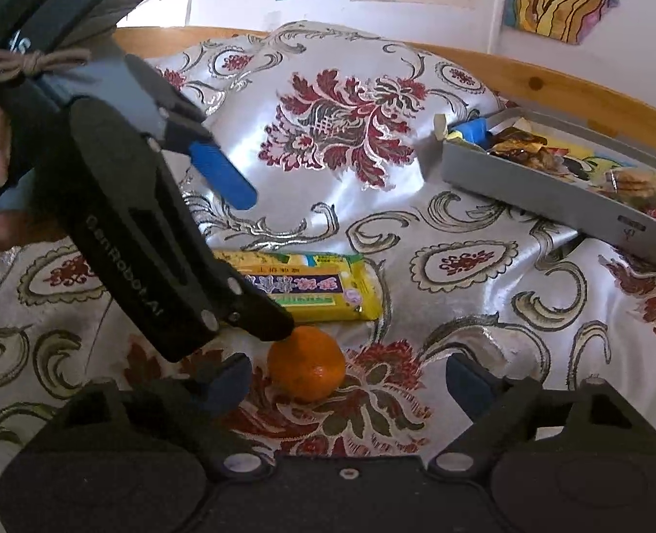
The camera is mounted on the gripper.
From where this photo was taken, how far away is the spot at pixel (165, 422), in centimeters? Close to 6.8 cm.
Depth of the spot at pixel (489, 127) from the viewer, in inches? Close to 13.9 in.
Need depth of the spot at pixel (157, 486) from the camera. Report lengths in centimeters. Its depth is about 4.5 cm.
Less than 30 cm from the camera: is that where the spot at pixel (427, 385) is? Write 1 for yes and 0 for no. 1
